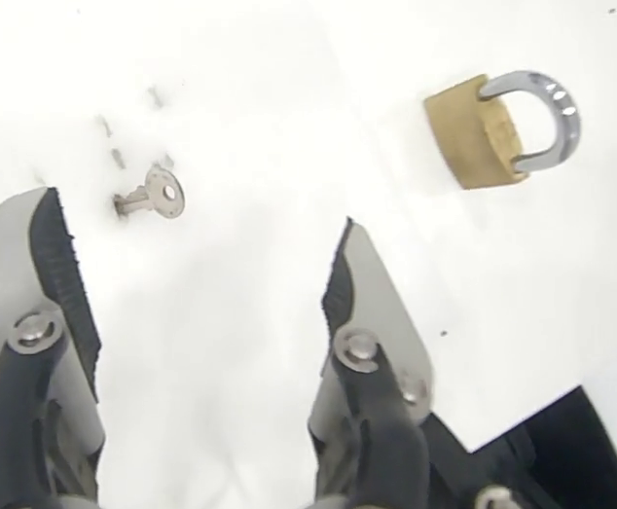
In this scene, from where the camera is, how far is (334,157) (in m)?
0.207

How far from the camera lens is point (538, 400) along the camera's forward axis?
0.803 ft

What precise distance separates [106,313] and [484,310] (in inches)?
6.70

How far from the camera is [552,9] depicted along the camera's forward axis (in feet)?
0.785

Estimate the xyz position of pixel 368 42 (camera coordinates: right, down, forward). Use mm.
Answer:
(27, -94, 210)

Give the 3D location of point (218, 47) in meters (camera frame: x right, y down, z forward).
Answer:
(-0.037, -0.088, 0.190)

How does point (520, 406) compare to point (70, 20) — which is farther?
point (520, 406)

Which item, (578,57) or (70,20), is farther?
(578,57)

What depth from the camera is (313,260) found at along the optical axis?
8.12 inches

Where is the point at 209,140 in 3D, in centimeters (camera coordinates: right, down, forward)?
(-4.1, -4.8, 19.0)

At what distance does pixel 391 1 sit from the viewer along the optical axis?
0.213 metres

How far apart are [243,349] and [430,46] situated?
0.160 m

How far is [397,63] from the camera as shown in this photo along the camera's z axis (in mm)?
215

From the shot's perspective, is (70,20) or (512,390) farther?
(512,390)

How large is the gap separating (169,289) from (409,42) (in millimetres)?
154

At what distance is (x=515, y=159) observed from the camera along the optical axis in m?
0.193

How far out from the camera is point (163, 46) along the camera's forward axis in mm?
183

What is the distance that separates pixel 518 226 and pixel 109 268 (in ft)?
0.615

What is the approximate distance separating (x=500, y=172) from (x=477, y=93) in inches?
1.28

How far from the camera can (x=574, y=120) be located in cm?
16.5

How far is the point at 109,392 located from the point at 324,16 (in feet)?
0.610
